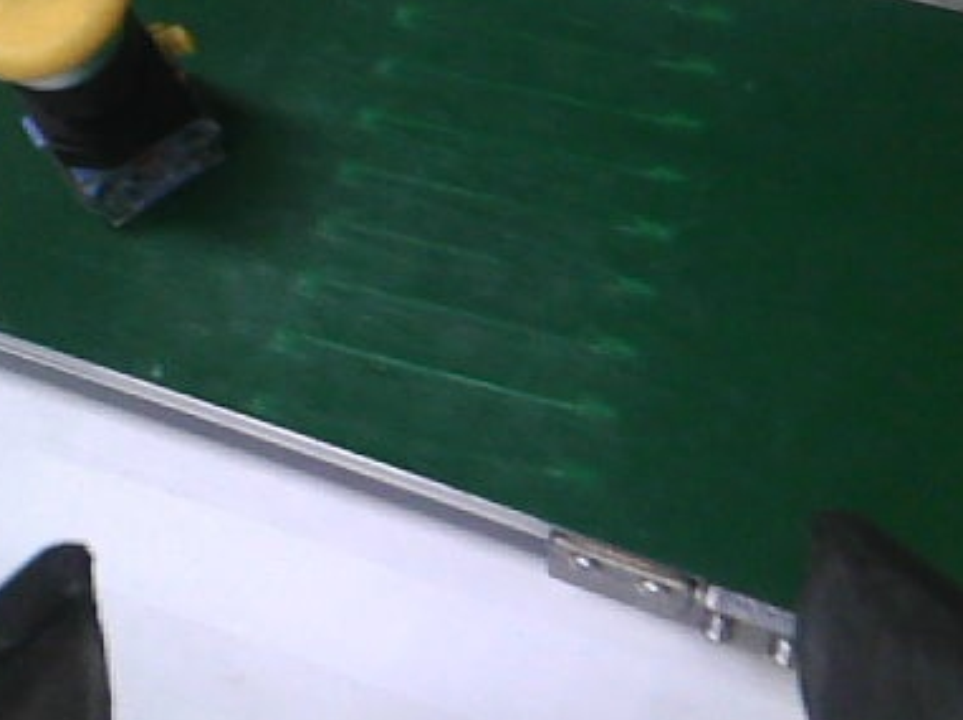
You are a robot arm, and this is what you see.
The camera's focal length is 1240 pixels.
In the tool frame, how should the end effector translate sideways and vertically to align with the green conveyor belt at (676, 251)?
Aligning the claw with the green conveyor belt at (676, 251) in the gripper's frame takes 5.1 cm right and 2.3 cm down.
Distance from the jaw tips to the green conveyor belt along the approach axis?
Depth-wise, along the approach, the green conveyor belt lies in front of the fingers by 17.7 cm.
